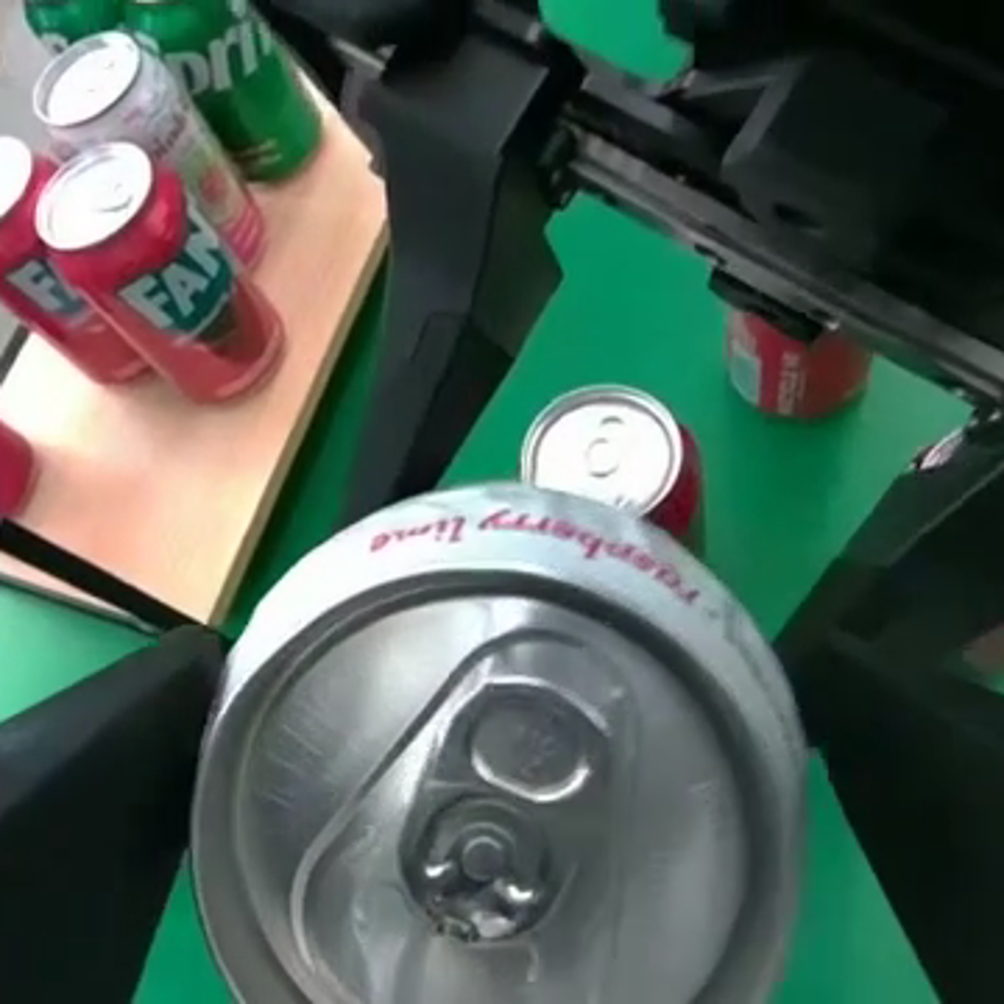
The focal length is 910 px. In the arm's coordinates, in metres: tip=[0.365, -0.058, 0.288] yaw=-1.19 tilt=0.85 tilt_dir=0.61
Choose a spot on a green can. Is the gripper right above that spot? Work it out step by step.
Green can: pixel (218, 46)
Spot straight below the gripper: (518, 667)
Gap right in the image: about -0.156 m
Gap up in the image: about 0.364 m
Image right, in the arm's axes = (cos(yaw), sin(yaw)) = (cos(-1.19), sin(-1.19)) = (0.372, -0.928)
Image up, in the arm's axes = (-sin(yaw), cos(yaw)) = (0.928, 0.372)
Move = gap right * image right + gap up * image up = -0.156 * (0.372, -0.928) + 0.364 * (0.928, 0.372) = (0.280, 0.280) m
Goal = tip + move = (0.365, -0.058) + (0.280, 0.280) = (0.645, 0.222) m
Length of the move = sqrt(0.280^2 + 0.280^2) = 0.396 m
Lined up (within 0.02 m)? 0.396 >= 0.02, so no
